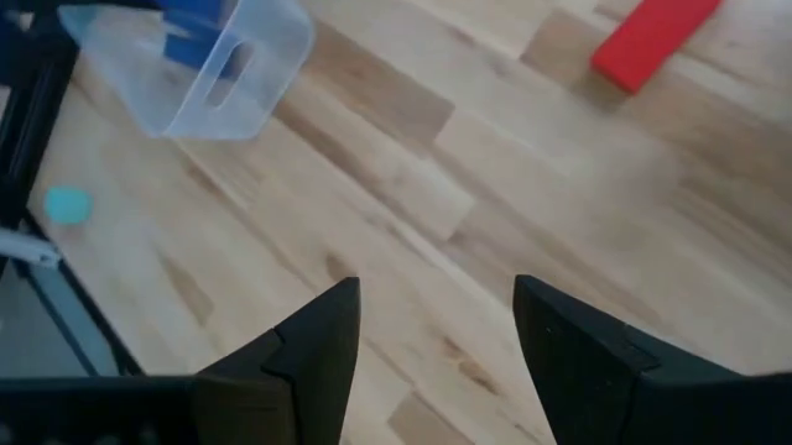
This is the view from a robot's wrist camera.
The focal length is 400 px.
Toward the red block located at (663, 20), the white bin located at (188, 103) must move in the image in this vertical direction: up.
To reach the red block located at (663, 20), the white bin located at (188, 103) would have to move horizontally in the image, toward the right.
